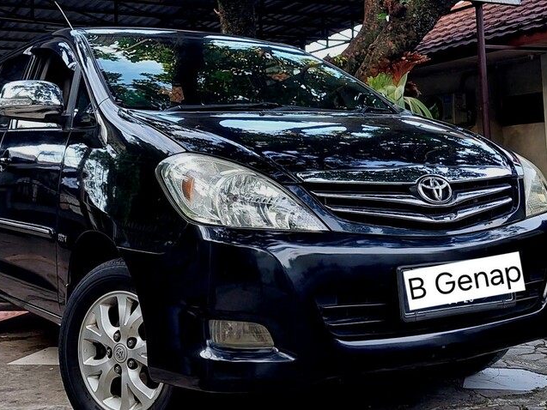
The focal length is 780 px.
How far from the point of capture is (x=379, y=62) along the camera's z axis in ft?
23.4

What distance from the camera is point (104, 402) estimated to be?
8.72ft

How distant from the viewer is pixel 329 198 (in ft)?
7.77

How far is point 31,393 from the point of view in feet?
10.8

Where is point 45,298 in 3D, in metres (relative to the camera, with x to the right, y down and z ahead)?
(-0.94, 0.39, 3.23)

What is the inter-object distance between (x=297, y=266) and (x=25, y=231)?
1527 millimetres

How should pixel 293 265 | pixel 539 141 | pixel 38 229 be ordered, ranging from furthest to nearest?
pixel 539 141 > pixel 38 229 > pixel 293 265

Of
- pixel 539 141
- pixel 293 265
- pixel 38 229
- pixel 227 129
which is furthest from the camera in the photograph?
pixel 539 141

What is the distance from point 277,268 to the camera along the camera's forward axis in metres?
2.23

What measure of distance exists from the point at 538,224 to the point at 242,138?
1.05 meters

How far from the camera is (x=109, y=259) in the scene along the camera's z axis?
2.85 m

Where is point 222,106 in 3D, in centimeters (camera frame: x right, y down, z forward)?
(-20, -39, 312)

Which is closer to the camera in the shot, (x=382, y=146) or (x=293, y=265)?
(x=293, y=265)

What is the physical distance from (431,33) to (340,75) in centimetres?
864

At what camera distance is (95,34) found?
3.51 meters

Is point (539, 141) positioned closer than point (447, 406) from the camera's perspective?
No

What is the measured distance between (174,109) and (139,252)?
2.52ft

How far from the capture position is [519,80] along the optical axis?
10468 mm

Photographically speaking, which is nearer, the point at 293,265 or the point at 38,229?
the point at 293,265

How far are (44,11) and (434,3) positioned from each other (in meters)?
10.7

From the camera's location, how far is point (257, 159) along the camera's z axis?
2419 millimetres

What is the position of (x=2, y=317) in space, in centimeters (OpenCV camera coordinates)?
(-181, 75, 521)

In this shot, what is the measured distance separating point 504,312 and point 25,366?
237 cm
